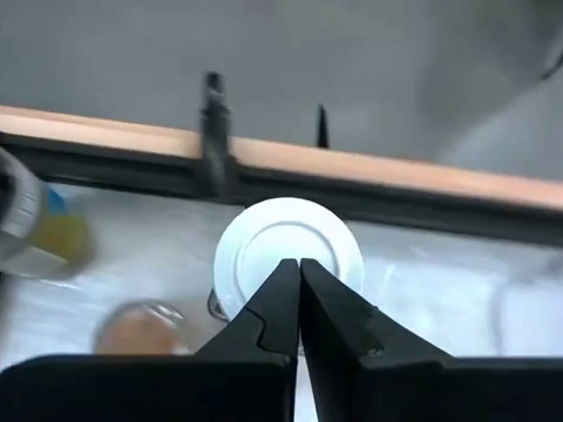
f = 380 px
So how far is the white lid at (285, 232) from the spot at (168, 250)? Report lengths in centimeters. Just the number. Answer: 11.4
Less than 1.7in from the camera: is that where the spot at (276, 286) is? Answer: No.
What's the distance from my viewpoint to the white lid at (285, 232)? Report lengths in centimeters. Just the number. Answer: 11.1
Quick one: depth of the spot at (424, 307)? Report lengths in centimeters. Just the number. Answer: 20.9
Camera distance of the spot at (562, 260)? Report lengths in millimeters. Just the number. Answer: 222
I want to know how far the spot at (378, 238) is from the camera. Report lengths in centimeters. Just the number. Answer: 21.6
